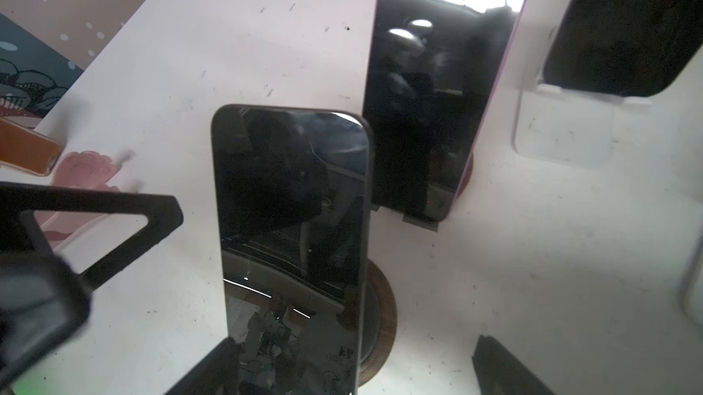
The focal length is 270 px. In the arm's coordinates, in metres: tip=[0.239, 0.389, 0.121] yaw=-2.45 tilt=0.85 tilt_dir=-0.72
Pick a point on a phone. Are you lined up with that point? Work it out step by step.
Phone: pixel (293, 233)
Where the gripper would land, going straight down: (385, 331)
Offset right in the picture ~ -0.029 m
Offset up in the picture ~ 0.041 m
Picture right, in the arm's axes = (cos(yaw), sin(yaw)) = (cos(-2.45), sin(-2.45)) = (-0.770, -0.638)
Picture up, in the arm's axes = (-sin(yaw), cos(yaw)) = (0.638, -0.770)
Move = offset right * picture right + offset up * picture up = -0.029 * (-0.770, -0.638) + 0.041 * (0.638, -0.770) = (0.048, -0.013) m
New position = tip + move = (0.239, 0.389) + (0.048, -0.013) = (0.287, 0.376) m
Distance to move = sqrt(0.048**2 + (-0.013)**2) = 0.050 m
Lined up (within 0.02 m)? 0.050 >= 0.02, so no
